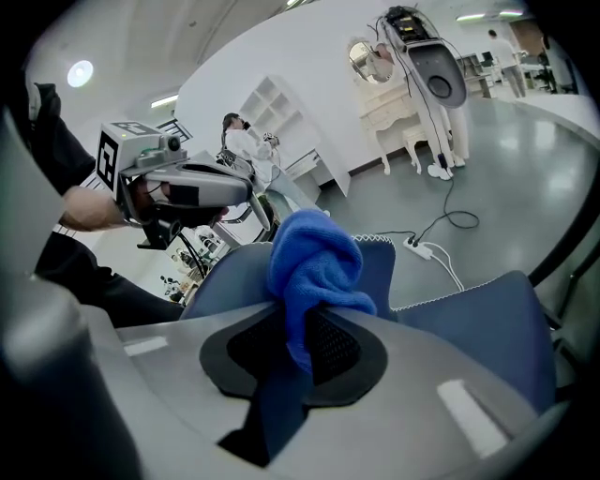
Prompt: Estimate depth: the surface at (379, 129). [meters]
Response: Approx. 1.22 meters.

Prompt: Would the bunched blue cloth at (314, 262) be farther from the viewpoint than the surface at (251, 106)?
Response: No.

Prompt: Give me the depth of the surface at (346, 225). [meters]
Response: Approx. 1.45 meters.

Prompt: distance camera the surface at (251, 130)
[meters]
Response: Approx. 2.06 meters.

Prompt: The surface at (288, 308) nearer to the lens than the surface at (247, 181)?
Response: Yes.

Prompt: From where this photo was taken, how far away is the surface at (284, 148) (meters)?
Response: Approx. 2.18 meters.

